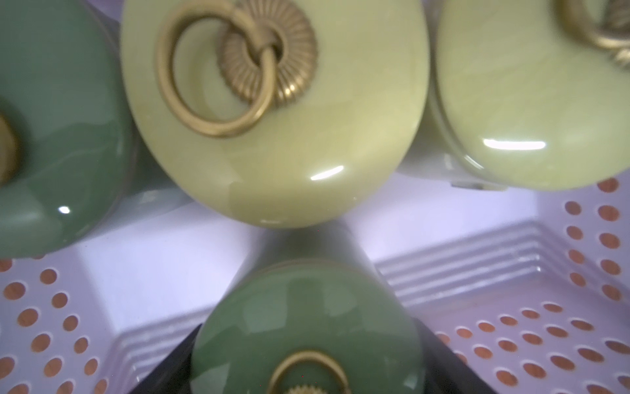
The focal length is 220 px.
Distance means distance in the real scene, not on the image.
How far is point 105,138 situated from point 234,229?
0.316 feet

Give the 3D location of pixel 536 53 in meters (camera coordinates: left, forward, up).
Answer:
(-0.057, 0.055, 0.035)

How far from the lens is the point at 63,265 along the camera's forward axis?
143mm

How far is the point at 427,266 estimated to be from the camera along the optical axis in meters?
0.16

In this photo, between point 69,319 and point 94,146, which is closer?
point 94,146

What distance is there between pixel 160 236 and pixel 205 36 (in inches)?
5.51

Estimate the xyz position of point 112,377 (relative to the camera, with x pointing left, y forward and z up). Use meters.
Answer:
(0.139, 0.154, -0.115)

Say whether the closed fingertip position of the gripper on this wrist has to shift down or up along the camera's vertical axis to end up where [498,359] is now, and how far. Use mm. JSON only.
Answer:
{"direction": "down", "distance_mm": 31}

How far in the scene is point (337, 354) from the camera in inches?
2.43

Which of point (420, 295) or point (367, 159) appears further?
point (420, 295)

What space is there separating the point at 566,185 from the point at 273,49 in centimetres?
8.9

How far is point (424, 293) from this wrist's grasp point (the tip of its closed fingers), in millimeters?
108

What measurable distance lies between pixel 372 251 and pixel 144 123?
0.466 feet

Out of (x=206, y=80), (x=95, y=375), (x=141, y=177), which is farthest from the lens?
(x=95, y=375)

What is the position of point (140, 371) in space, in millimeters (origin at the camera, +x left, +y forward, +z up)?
(48, 62, -44)

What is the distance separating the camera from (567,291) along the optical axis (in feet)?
0.47

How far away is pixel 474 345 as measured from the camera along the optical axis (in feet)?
0.43

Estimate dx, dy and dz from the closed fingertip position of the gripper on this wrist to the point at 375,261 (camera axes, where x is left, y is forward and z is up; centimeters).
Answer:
(-4.6, 6.3, 1.0)

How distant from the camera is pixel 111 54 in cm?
6.4

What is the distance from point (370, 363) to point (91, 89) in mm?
106

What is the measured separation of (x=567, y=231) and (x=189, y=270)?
25.0cm

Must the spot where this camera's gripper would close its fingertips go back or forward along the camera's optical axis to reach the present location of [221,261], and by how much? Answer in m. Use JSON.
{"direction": "forward", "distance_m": 0.061}

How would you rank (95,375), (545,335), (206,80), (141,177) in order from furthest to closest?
(95,375), (545,335), (141,177), (206,80)

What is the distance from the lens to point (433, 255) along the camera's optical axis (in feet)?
0.52

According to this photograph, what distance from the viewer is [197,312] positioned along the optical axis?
0.16m

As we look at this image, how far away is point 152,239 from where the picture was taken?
6.02 inches

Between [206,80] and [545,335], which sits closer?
[206,80]
